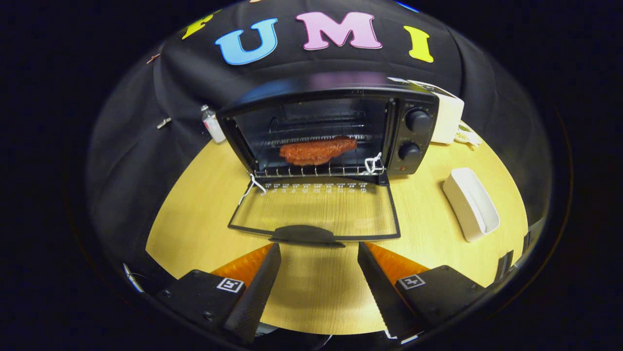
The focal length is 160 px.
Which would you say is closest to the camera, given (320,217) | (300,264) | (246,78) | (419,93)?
(419,93)

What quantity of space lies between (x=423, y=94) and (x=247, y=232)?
376 millimetres

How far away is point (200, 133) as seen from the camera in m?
0.713

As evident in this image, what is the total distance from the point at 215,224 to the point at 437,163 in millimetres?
536

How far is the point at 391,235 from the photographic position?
0.213 meters

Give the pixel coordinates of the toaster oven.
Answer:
[330, 129]

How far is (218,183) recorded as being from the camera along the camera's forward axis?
1.224ft

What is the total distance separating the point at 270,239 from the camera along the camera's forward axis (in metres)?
0.246

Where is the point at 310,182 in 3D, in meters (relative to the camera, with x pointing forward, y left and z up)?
(0.323, 0.011, -0.001)

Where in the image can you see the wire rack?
(316, 171)

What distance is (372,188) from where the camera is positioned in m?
0.286

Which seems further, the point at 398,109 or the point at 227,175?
the point at 227,175

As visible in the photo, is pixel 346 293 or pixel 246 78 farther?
pixel 246 78

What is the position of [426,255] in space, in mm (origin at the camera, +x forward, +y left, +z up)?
(177, -169, -130)

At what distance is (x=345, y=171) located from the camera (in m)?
0.276

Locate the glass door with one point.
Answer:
[316,207]

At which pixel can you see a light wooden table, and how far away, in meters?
(423, 204), 0.240 meters

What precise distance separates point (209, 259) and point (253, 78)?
2.697 feet

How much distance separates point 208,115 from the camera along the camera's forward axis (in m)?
0.425

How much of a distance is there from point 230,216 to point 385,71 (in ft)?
2.879

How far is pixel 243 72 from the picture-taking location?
0.531 m

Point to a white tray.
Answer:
[471, 204]

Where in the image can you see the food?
[317,149]
